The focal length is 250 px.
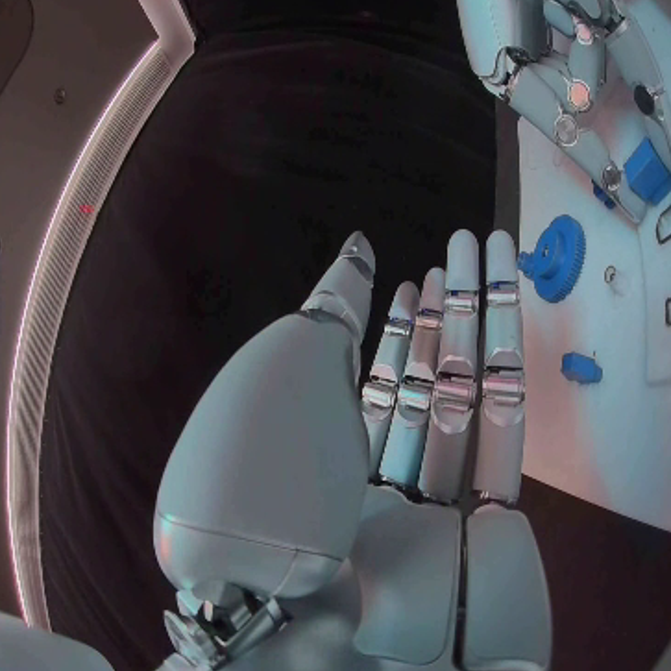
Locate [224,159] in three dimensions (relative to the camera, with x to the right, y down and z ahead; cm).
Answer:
(-35.0, -44.8, 67.8)

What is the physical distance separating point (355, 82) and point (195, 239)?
2.110 feet

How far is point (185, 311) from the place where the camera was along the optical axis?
0.600 meters

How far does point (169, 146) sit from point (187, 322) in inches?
25.38

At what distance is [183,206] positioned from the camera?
0.670 metres

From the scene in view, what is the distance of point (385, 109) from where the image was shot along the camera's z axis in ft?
2.033

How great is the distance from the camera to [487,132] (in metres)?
0.554

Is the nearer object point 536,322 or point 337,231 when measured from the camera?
point 536,322

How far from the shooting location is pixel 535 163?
22.1cm

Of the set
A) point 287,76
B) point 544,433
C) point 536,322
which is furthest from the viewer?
point 287,76

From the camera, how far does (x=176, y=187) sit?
69.2cm

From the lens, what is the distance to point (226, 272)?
0.602m

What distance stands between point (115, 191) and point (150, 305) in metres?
0.619

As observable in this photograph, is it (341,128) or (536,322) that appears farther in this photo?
(341,128)

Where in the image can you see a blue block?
(647,172)

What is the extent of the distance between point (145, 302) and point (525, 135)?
932 mm

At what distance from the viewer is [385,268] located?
552 millimetres

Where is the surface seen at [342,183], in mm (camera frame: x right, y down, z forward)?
(20, -310, 598)
